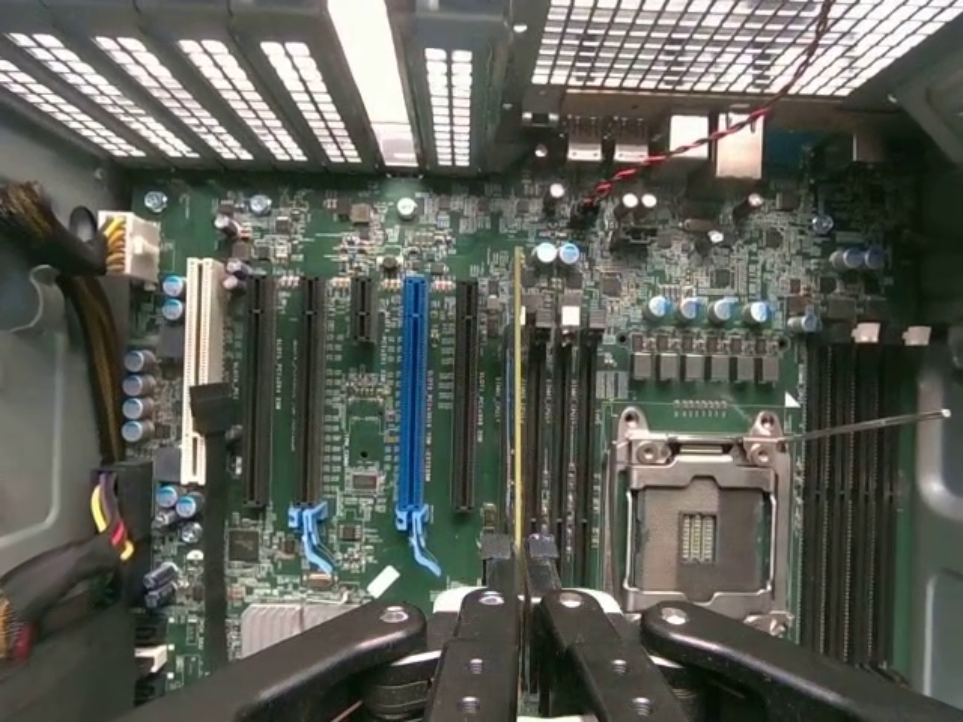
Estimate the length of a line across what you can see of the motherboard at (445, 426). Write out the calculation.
True size ≈ 29.6 cm
Opposite edges: (125, 433), (870, 417)
Size in pixels = √((870 - 125)² + (433 - 417)²) = 745 px
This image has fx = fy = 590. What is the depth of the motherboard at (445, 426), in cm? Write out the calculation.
Depth = focal length × true size / size in pixels = 590 × 29.6 / 745 = 23.4 cm
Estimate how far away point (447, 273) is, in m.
0.239
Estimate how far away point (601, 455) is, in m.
0.239
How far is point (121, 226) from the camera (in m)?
0.210
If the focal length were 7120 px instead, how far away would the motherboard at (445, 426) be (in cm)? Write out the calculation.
Depth = focal length × true size / size in pixels = 7120 × 29.6 / 745 = 282.9 cm
